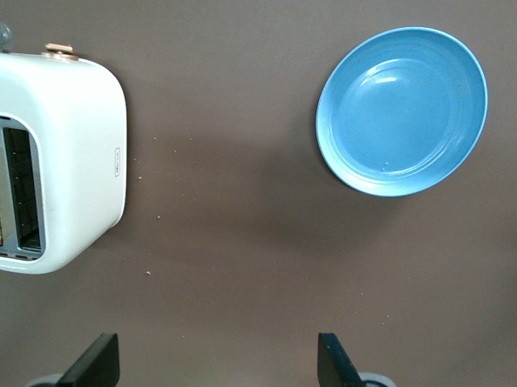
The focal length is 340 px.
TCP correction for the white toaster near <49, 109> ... left: 16.2 cm / up: 14.3 cm
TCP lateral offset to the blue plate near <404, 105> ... right: 21.3 cm
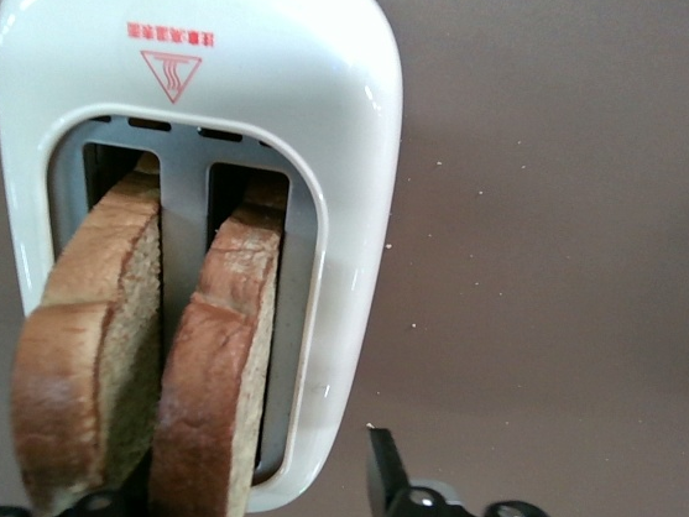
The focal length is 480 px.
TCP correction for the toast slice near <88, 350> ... left: 4.3 cm / up: 4.6 cm
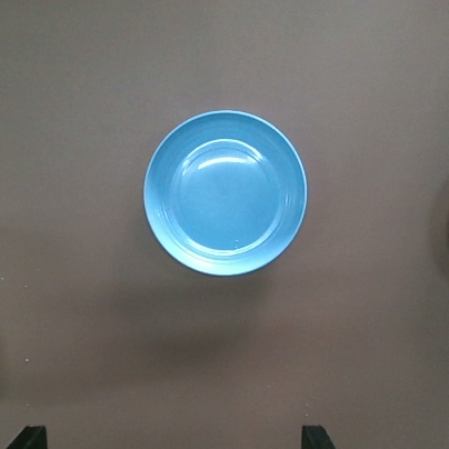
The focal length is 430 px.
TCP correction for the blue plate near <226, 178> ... right: 3.8 cm / up: 14.5 cm
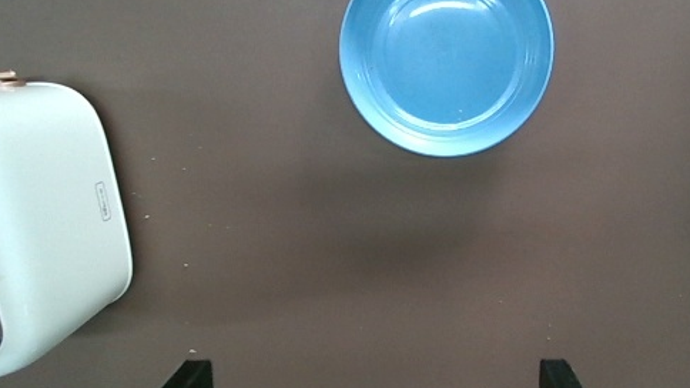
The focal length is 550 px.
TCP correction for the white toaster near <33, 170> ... left: 29.6 cm / up: 3.1 cm
